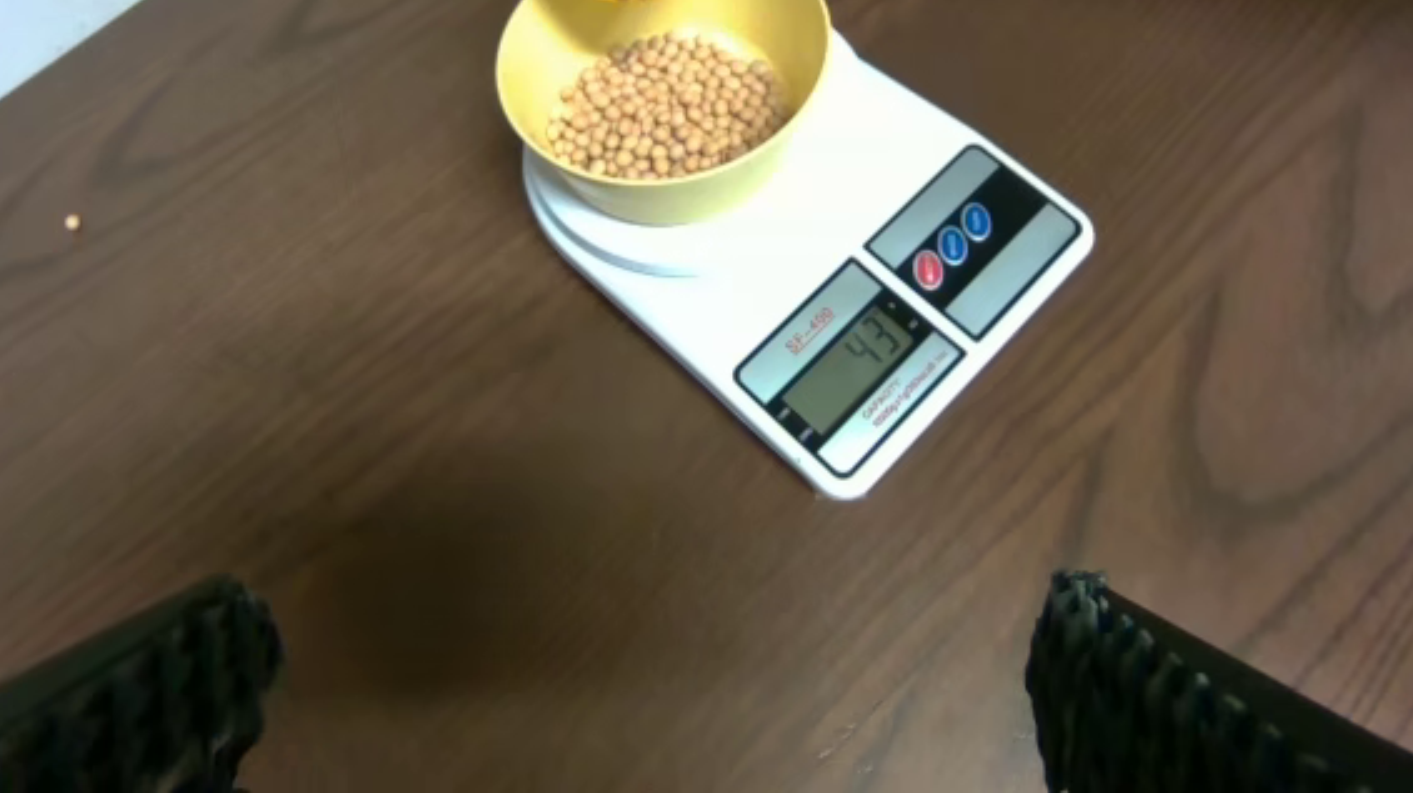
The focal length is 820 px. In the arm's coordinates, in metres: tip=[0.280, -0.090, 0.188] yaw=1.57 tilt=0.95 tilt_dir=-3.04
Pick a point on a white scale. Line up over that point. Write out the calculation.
White scale: pixel (834, 301)
Where the gripper would land: (734, 720)
Error right in the picture ≈ 0.044 m
Error up in the picture ≈ 0.141 m
Picture right, in the arm's axes = (cos(yaw), sin(yaw)) = (cos(1.57), sin(1.57)) = (0.001, 1.000)
Picture up, in the arm's axes = (-sin(yaw), cos(yaw)) = (-1.000, 0.001)
Move = error right · picture right + error up · picture up = 0.044 · (0.001, 1.000) + 0.141 · (-1.000, 0.001) = (-0.141, 0.044) m
Target = tip + move = (0.280, -0.090) + (-0.141, 0.044) = (0.139, -0.046) m
Length of the move = √((-0.141)² + 0.044²) = 0.148 m
Lined up already (within 0.02 m)? 0.148 ≥ 0.02, so no
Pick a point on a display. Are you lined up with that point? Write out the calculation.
Display: pixel (871, 346)
Where the gripper would land: (734, 720)
Error right in the picture ≈ 0.056 m
Error up in the picture ≈ 0.123 m
Picture right, in the arm's axes = (cos(yaw), sin(yaw)) = (cos(1.57), sin(1.57)) = (0.001, 1.000)
Picture up, in the arm's axes = (-sin(yaw), cos(yaw)) = (-1.000, 0.001)
Move = error right · picture right + error up · picture up = 0.056 · (0.001, 1.000) + 0.123 · (-1.000, 0.001) = (-0.123, 0.056) m
Target = tip + move = (0.280, -0.090) + (-0.123, 0.056) = (0.157, -0.034) m
Length of the move = √((-0.123)² + 0.056²) = 0.135 m
Lined up (within 0.02 m)? 0.135 ≥ 0.02, so no
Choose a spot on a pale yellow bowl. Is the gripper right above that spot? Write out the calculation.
Pale yellow bowl: pixel (756, 3)
Where the gripper would land: (734, 720)
Error right in the picture ≈ 0.022 m
Error up in the picture ≈ 0.249 m
Picture right, in the arm's axes = (cos(yaw), sin(yaw)) = (cos(1.57), sin(1.57)) = (0.001, 1.000)
Picture up, in the arm's axes = (-sin(yaw), cos(yaw)) = (-1.000, 0.001)
Move = error right · picture right + error up · picture up = 0.022 · (0.001, 1.000) + 0.249 · (-1.000, 0.001) = (-0.249, 0.022) m
Target = tip + move = (0.280, -0.090) + (-0.249, 0.022) = (0.031, -0.068) m
Length of the move = √((-0.249)² + 0.022²) = 0.250 m
Lined up (within 0.02 m)? 0.250 ≥ 0.02, so no
